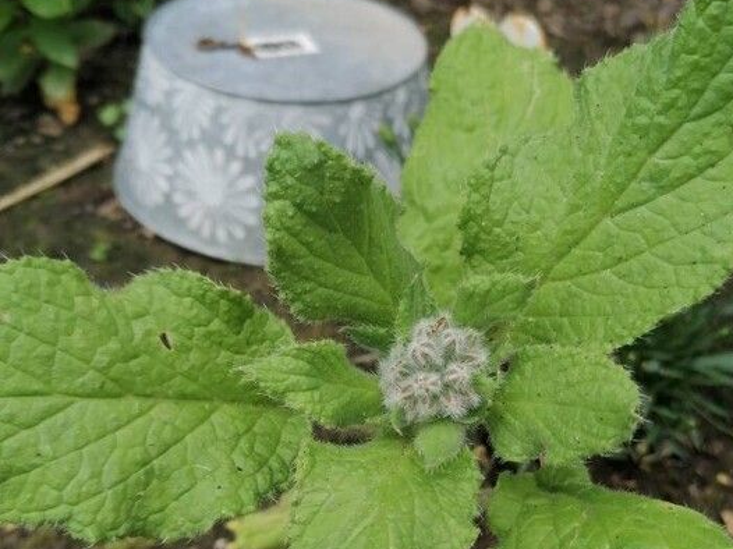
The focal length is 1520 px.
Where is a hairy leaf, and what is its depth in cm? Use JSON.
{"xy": [652, 170], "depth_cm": 44.6}
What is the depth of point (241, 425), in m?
0.461
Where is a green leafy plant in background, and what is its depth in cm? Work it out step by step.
Pixel: (689, 378)
Endpoints: (650, 459), (725, 303)
Size in the image = sqrt((725 - 650)**2 + (459 - 303)**2) = 173 px
Actual size ~ 7.1 cm
Distance = focal length * actual size / size in the image = 1520 * 7.1 / 173 = 62.4 cm
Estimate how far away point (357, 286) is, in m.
0.461
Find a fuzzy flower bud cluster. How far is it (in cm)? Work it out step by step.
Pixel: (434, 371)
Endpoints: (388, 408), (478, 332)
Size in the image = sqrt((478 - 388)**2 + (408 - 332)**2) = 118 px
Actual size ~ 3.5 cm
Distance = focal length * actual size / size in the image = 1520 * 3.5 / 118 = 45.1 cm
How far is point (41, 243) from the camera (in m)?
0.713
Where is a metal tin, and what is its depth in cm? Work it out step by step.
Pixel: (254, 99)
Endpoints: (117, 188), (404, 16)
Size in the image = sqrt((404 - 117)**2 + (188 - 16)**2) = 335 px
Actual size ~ 15.3 cm
Distance = focal length * actual size / size in the image = 1520 * 15.3 / 335 = 69.4 cm
